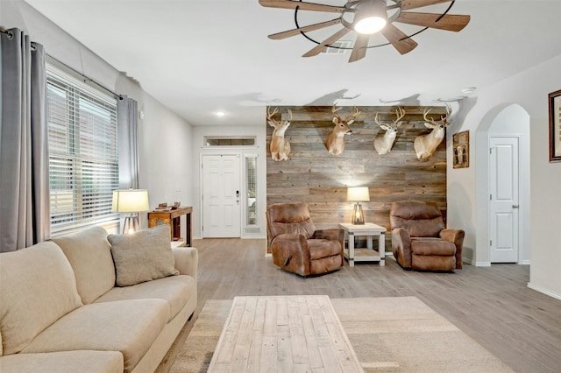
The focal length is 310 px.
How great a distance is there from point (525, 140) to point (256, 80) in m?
4.36

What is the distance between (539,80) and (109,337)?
490 centimetres

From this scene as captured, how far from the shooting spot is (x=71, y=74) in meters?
2.93

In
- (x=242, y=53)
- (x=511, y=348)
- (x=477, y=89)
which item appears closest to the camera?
(x=511, y=348)

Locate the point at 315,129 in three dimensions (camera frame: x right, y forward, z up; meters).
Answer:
(0.61, 5.38, 1.01)

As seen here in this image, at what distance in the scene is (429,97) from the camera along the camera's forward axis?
4.94 m

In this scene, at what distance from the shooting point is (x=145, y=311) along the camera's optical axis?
75.6 inches

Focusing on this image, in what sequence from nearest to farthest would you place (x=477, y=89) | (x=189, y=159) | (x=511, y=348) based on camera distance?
(x=511, y=348) → (x=477, y=89) → (x=189, y=159)

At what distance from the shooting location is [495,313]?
2.99 meters

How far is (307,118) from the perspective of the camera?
537 cm

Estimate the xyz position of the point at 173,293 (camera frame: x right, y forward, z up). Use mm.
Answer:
(-805, 2320, -811)

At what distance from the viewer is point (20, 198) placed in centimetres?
214

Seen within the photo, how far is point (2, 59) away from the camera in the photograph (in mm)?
2096

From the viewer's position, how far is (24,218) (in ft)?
7.09

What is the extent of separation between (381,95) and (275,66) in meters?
2.07

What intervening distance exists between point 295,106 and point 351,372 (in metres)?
4.55

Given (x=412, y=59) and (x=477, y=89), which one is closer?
(x=412, y=59)

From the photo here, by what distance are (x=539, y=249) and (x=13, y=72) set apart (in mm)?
5385

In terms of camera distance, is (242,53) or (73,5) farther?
(242,53)

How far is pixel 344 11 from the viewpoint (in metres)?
1.97

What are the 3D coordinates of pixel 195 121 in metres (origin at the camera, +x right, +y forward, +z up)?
(-1.84, 6.68, 1.42)

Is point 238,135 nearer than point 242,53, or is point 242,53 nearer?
point 242,53

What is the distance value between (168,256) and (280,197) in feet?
9.44
